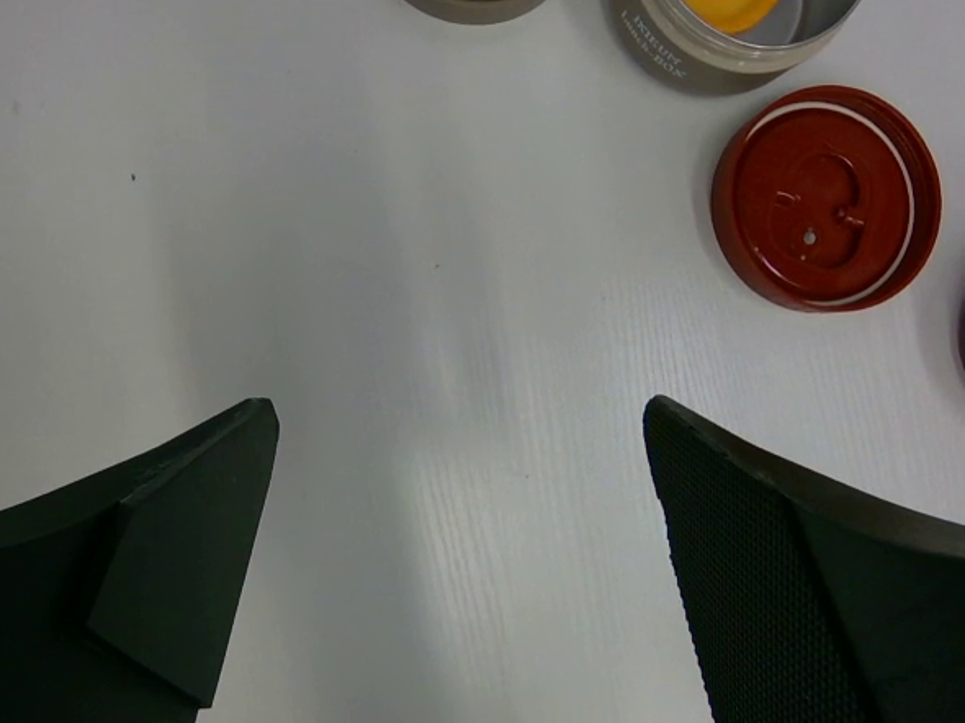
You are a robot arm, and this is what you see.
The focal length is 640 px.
How distant is the red lid near (825, 195) from the gripper fingertips? Measure in centimeters. No need to be exact. Leave out the unit. Answer: 28
